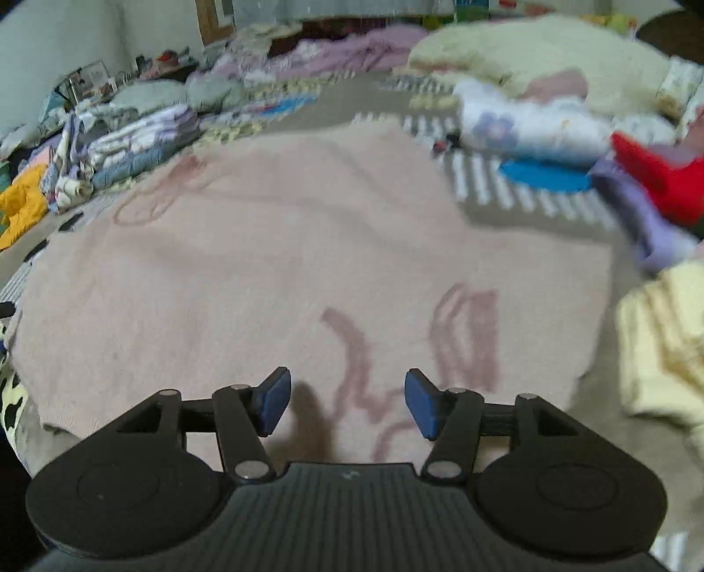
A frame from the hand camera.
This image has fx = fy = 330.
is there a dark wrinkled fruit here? no
how about the pink garment at [273, 247], is it farther than 30 cm from the camera no
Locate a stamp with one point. no stamp in this image
